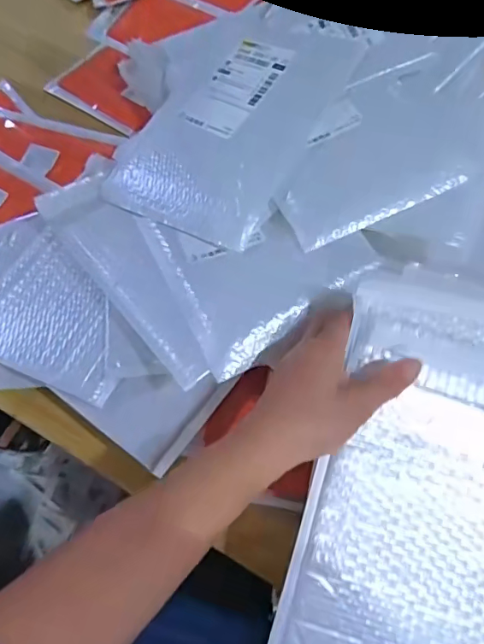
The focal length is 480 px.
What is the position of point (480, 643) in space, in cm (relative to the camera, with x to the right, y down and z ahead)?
(16.3, 22.0, 32.9)

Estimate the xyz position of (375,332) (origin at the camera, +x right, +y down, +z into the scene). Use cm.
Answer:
(10.1, 0.8, 36.4)

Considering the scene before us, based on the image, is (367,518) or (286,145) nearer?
(367,518)

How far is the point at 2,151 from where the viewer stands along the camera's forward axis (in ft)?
1.815

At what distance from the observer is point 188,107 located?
0.506 metres

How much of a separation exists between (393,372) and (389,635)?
0.585 ft

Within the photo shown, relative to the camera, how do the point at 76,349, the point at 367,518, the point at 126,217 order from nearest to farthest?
the point at 367,518
the point at 76,349
the point at 126,217

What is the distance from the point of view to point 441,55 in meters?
0.486

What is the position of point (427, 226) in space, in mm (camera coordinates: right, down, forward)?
(166, -86, 432)

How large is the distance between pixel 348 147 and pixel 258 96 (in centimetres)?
11.0

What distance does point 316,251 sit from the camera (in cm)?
43.0

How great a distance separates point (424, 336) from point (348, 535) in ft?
0.515

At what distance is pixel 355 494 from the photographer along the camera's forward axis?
13.68 inches

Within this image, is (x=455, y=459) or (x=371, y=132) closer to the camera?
(x=455, y=459)

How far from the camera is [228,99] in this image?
0.498 metres

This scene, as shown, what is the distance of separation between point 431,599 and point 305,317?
222mm

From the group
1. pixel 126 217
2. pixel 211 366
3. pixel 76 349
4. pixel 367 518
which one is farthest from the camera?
pixel 126 217

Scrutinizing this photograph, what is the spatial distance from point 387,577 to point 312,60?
47.6 cm

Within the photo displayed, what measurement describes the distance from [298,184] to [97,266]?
0.678 ft

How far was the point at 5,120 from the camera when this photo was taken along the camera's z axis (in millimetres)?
577

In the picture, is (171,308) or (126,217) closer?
(171,308)

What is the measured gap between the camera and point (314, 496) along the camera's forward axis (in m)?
0.346

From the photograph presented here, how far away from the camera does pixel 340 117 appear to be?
0.472 meters
